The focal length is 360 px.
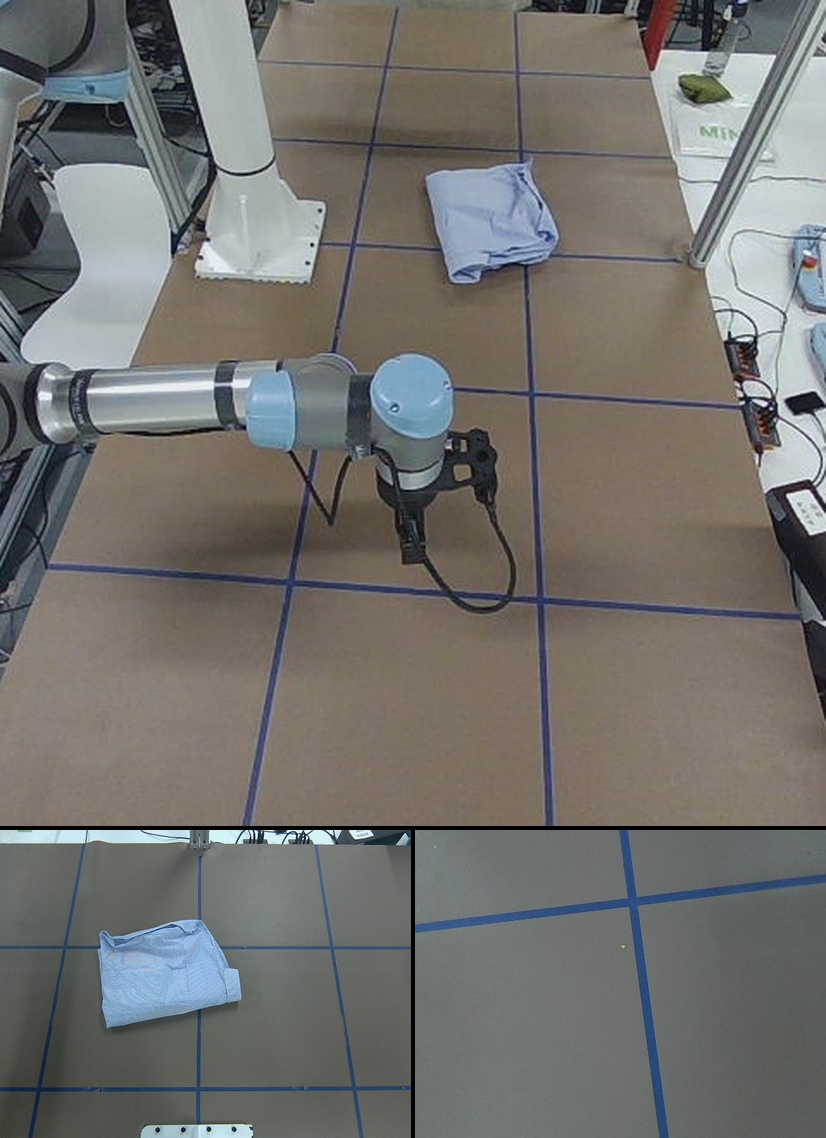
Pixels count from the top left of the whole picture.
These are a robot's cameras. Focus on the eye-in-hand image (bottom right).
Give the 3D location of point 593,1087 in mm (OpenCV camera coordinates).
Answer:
(-29, 111, 379)

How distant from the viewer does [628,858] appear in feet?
1.335

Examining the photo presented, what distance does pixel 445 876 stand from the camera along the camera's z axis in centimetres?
40.2

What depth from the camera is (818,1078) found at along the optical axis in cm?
38.3

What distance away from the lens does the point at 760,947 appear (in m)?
0.397

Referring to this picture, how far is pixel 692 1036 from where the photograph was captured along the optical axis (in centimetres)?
38.7

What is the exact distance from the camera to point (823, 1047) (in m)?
0.387

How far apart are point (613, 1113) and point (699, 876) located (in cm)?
27.7

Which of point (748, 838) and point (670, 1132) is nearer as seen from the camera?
point (670, 1132)

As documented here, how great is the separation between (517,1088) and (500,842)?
27.8 centimetres

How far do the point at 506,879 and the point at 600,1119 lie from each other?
28.5 centimetres

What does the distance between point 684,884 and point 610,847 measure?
95 millimetres

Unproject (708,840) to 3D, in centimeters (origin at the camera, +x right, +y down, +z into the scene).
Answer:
(10.0, -16.3, 40.9)

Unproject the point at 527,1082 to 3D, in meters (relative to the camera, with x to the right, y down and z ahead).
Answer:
(-0.099, 0.106, 0.379)

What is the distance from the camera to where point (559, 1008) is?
38.8 cm

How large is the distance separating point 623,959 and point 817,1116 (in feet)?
0.868

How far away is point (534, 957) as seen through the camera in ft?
1.291

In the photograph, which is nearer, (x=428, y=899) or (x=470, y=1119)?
(x=470, y=1119)

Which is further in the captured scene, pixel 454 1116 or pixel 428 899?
pixel 428 899

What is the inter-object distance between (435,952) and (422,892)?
7.2cm

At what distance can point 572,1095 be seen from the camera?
37.8 centimetres
